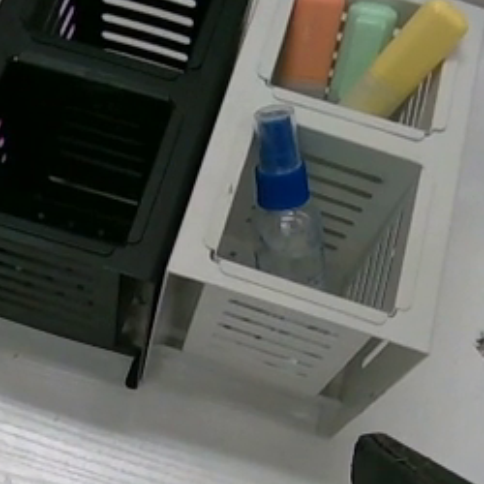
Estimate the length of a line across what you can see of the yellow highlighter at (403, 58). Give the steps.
Real size ≈ 2.2 cm
Edges: (387, 44), (423, 76)
Size in pixels = √((423 − 387)² + (76 − 44)²) = 48 px
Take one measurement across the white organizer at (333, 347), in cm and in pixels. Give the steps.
Real size ≈ 10.4 cm
Edges: (206, 155), (447, 235)
Size in pixels = √((447 − 206)² + (235 − 155)²) = 254 px
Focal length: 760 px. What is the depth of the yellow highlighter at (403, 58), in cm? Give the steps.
Distance = focal length × real size / size in pixels = 760 × 2.2 / 48 = 34.8 cm
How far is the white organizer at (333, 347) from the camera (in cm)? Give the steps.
Distance = focal length × real size / size in pixels = 760 × 10.4 / 254 = 31.1 cm
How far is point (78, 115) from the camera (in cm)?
34.8
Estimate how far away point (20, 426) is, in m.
0.401
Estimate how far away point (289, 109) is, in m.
0.317
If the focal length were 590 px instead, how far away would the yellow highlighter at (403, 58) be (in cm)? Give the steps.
Distance = focal length × real size / size in pixels = 590 × 2.2 / 48 = 27.0 cm
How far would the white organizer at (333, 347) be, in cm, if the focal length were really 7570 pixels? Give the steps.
Distance = focal length × real size / size in pixels = 7570 × 10.4 / 254 = 310.0 cm
